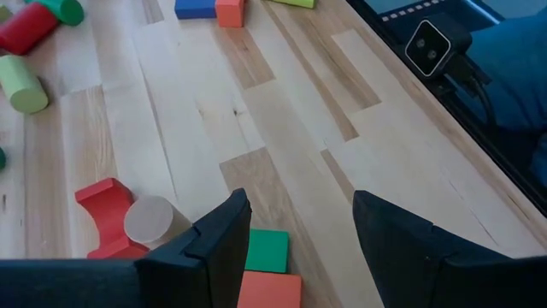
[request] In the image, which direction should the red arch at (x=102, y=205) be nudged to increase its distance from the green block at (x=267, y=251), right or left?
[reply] left
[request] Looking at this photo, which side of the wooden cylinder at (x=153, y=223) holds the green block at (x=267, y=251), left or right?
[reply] right
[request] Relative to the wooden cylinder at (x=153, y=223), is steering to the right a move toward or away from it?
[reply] away from
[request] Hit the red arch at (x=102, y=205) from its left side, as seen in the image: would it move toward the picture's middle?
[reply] yes
